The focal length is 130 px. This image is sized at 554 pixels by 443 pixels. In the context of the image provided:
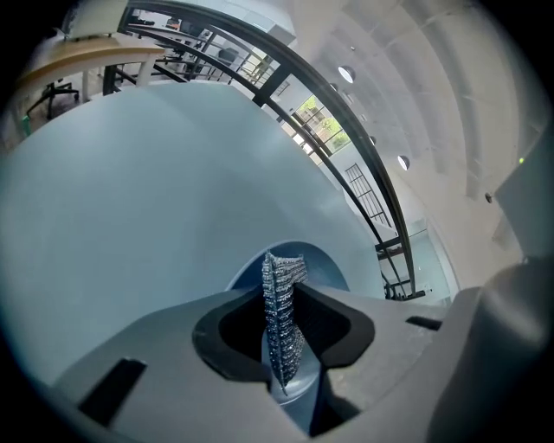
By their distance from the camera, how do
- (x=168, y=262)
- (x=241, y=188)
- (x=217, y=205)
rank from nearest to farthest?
(x=168, y=262), (x=217, y=205), (x=241, y=188)

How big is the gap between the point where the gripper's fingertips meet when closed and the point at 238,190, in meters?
0.131

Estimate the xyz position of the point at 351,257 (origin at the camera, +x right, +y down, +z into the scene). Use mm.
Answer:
(231, 119, 377)

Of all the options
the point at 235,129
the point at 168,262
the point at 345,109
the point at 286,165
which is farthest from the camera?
the point at 345,109

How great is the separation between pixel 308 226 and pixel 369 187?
249.89 inches

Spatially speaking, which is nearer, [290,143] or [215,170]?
[215,170]

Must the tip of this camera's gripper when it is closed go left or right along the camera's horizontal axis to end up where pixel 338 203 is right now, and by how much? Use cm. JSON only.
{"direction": "right", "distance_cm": 24.3}

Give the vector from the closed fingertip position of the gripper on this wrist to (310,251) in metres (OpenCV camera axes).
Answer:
(0.038, -0.009, 0.071)

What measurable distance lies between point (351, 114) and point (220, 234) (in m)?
0.681

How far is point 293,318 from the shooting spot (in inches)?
3.37

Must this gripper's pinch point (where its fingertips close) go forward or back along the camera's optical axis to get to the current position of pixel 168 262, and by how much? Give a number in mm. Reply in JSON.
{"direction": "back", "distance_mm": 23}

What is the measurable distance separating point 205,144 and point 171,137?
50 millimetres

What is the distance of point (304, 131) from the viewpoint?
1.895 ft

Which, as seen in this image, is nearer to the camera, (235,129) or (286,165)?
(235,129)

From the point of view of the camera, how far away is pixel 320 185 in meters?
0.454

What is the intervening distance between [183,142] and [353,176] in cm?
730.3

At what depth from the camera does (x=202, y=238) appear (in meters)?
0.117

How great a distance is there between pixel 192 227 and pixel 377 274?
0.833 meters

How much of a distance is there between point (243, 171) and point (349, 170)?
762.9cm

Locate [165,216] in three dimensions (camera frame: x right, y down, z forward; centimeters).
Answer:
(-10.4, -0.3, 9.9)

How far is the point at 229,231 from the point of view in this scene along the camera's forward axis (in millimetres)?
141

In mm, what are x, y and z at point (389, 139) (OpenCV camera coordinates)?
(4743, -3457, 4060)

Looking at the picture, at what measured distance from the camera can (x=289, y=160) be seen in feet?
1.160

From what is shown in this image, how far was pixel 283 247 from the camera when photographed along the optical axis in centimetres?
14.4

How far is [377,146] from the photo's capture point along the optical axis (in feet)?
15.542

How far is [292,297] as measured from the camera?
89mm

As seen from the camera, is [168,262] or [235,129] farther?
[235,129]
